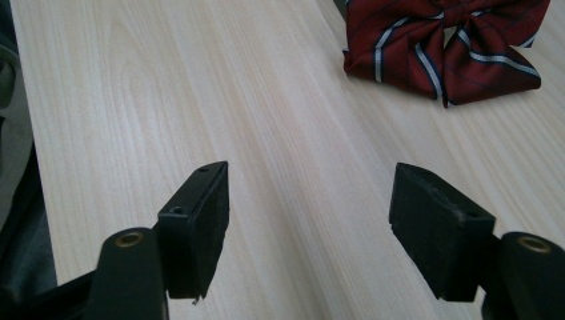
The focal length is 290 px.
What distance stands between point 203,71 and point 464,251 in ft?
0.608

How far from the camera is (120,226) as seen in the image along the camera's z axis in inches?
6.74

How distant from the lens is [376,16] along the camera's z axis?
179mm

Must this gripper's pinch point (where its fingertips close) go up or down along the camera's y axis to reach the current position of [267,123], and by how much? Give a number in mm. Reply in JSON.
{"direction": "up", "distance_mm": 33}

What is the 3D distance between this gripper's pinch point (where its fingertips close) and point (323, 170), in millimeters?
73

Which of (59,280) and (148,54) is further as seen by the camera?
(148,54)

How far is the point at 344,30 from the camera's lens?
213 millimetres

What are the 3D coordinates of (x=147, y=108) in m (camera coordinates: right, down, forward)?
(-0.090, -0.035, 0.193)

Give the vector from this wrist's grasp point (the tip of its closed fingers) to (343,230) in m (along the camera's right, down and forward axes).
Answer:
(0.028, 0.033, 0.060)

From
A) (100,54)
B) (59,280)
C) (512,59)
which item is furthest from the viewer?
(100,54)

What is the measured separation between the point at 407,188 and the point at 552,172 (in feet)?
0.543

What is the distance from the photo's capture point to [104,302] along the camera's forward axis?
50 mm

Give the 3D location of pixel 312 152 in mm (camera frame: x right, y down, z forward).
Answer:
(20, -5, 186)

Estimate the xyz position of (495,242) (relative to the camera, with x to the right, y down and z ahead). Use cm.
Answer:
(5.0, 1.9, 6.8)

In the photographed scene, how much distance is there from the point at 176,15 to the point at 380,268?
22.4 centimetres

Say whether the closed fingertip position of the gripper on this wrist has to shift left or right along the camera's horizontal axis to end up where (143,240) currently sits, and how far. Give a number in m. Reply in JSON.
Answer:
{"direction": "left", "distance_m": 0.041}

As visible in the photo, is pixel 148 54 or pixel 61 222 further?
pixel 148 54

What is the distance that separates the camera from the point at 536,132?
0.193 m

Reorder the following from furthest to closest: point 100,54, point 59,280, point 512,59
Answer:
point 100,54
point 512,59
point 59,280

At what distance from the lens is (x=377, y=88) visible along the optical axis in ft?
0.656

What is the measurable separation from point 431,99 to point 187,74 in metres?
0.170

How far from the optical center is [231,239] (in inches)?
6.71

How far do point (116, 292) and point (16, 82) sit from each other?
316 millimetres

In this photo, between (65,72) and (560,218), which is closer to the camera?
(560,218)

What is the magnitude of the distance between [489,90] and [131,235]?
220mm

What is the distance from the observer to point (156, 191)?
0.582 feet

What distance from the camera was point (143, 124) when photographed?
18.9cm
